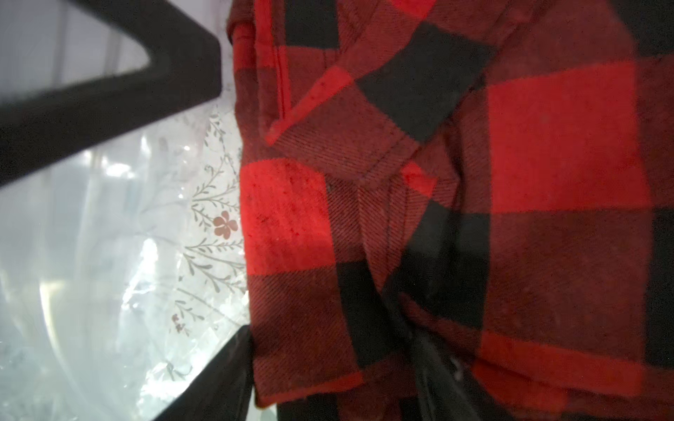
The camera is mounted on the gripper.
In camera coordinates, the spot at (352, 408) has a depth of 3.4 in.
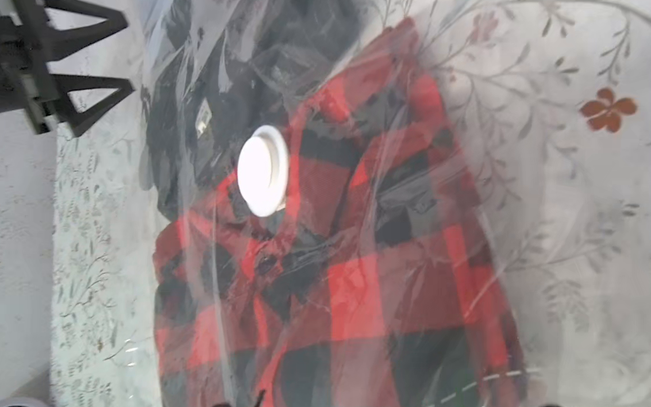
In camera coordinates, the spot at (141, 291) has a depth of 18.6 in.
